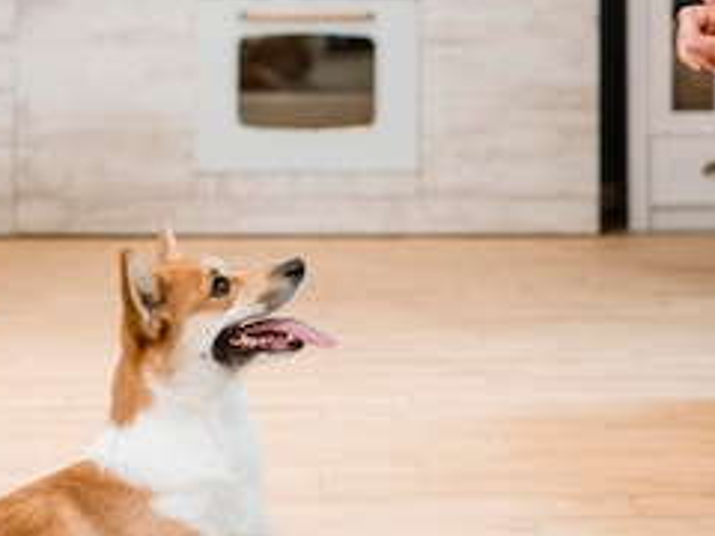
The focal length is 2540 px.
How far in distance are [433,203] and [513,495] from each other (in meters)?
3.16

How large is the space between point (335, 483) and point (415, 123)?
10.2 feet

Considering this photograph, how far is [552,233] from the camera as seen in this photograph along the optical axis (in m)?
6.60

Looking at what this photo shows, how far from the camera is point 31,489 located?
7.99 ft

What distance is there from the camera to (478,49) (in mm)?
6567

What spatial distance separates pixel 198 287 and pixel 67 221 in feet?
14.3

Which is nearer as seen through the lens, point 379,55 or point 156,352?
point 156,352

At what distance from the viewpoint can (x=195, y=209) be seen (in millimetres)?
6639

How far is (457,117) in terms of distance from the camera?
6593 mm

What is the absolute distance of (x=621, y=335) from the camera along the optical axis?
4923mm

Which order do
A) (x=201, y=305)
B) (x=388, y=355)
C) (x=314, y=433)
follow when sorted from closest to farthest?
1. (x=201, y=305)
2. (x=314, y=433)
3. (x=388, y=355)

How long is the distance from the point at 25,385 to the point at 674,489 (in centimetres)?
135

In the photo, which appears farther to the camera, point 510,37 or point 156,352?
point 510,37

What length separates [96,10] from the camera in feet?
21.6

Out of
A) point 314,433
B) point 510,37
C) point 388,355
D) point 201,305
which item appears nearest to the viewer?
point 201,305

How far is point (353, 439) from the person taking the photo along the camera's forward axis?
12.8 feet

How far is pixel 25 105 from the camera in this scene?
6.61 metres

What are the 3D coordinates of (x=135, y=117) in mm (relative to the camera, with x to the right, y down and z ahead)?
(-572, -389, 6620)

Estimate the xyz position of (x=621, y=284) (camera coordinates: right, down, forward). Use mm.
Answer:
(588, 37, 5655)

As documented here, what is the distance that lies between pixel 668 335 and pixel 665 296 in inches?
21.8

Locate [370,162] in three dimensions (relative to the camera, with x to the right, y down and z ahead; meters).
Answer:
(0.03, -0.27, 6.61)

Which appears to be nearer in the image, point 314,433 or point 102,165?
point 314,433

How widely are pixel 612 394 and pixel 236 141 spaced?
254 centimetres
